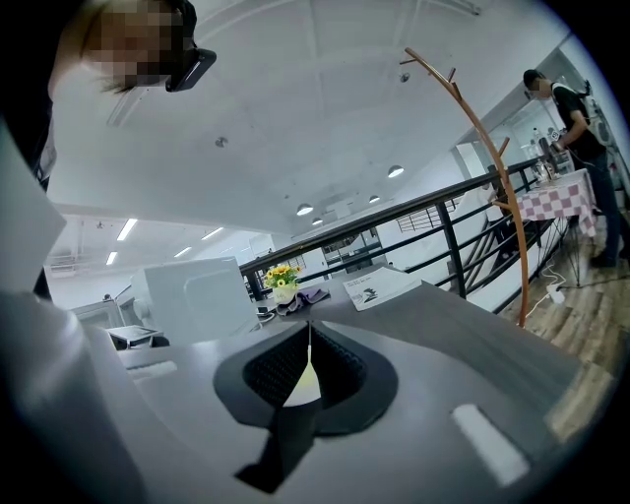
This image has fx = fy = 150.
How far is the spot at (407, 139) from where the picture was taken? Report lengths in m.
~3.286 metres
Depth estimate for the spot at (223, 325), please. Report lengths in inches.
~12.6 inches
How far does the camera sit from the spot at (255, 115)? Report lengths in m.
~2.019 metres
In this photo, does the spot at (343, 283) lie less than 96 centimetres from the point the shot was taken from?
yes
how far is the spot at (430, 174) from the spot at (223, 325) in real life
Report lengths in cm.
~566.7 centimetres
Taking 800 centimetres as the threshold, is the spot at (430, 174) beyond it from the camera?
no
